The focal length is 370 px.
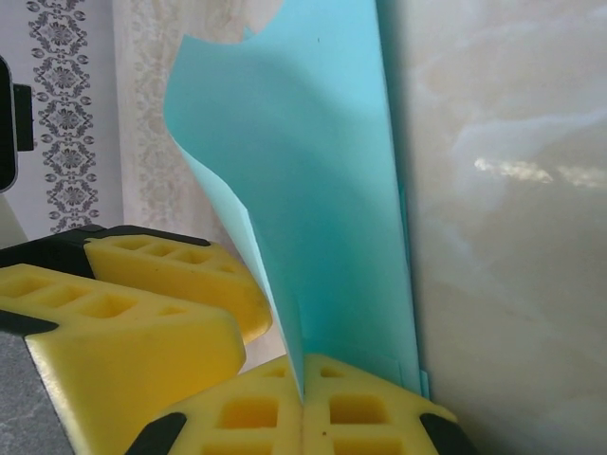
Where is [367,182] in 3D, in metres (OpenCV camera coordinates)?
(0.013, -0.010, 0.079)

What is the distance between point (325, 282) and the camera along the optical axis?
95 mm

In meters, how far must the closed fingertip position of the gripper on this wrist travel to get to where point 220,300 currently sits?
0.03

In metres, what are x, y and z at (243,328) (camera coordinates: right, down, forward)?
(-0.017, 0.027, 0.105)

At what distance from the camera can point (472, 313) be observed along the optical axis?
0.210ft

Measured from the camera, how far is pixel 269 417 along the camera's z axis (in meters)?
0.07

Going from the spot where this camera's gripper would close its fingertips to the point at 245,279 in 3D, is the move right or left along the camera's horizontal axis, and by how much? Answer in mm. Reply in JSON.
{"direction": "left", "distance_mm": 18}

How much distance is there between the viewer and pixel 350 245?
8.6cm

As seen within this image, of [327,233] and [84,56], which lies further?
[84,56]

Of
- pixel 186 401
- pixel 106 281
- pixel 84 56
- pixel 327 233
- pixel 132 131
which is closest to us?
pixel 186 401

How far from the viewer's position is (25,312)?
0.263 feet

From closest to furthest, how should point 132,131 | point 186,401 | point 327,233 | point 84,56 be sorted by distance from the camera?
1. point 186,401
2. point 327,233
3. point 132,131
4. point 84,56

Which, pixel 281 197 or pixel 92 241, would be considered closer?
pixel 281 197

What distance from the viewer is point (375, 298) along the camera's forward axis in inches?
3.24

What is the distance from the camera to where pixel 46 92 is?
20.49 inches

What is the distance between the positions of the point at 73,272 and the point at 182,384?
6.1cm

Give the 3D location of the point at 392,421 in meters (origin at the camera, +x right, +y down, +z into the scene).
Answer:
(0.015, 0.032, 0.062)

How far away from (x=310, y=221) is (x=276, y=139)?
0.02 m

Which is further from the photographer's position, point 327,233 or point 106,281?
point 106,281

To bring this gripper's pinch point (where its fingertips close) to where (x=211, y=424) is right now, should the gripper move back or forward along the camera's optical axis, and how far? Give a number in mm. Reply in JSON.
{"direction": "back", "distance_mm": 33}

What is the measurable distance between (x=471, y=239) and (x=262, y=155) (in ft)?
0.20

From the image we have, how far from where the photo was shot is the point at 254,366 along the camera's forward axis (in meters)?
0.15

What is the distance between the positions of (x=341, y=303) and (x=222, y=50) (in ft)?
0.27

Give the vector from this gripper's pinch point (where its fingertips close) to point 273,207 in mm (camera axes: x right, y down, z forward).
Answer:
(-9, -42, 8)

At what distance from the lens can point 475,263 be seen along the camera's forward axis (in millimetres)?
63
